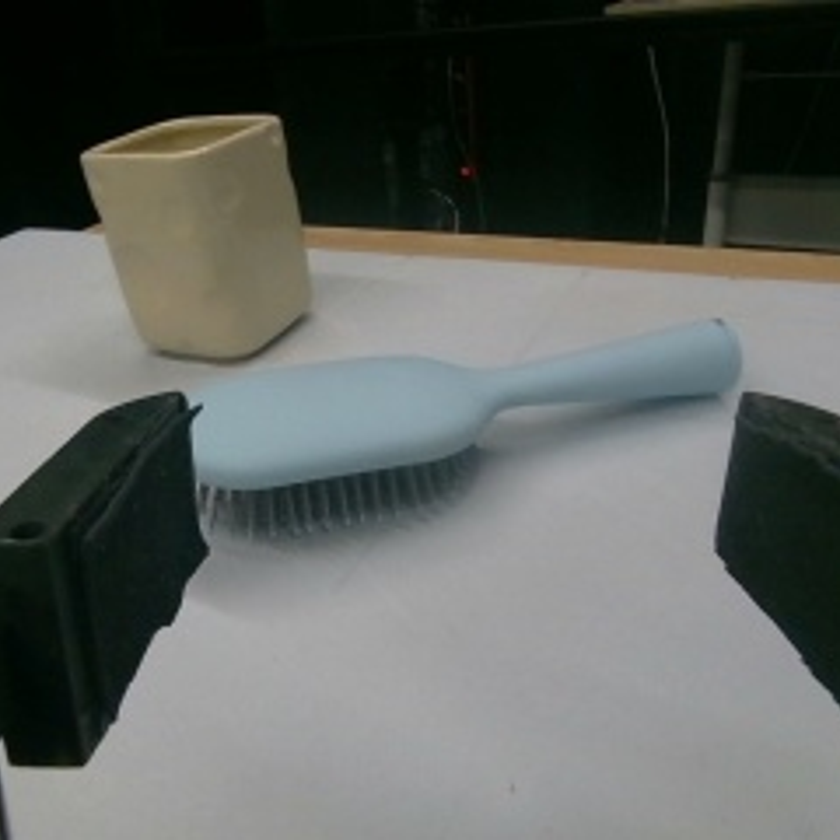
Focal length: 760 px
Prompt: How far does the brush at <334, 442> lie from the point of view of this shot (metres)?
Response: Roughly 0.247 m.

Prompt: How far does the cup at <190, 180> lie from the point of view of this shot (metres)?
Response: Roughly 0.337 m.

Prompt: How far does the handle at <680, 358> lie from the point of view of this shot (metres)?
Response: Roughly 0.296 m.

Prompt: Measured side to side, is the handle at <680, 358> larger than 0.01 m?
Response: Yes

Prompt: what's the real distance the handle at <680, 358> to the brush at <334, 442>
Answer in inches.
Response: Just about 5.6 in.

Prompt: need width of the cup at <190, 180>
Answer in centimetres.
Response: Roughly 9.6 cm.

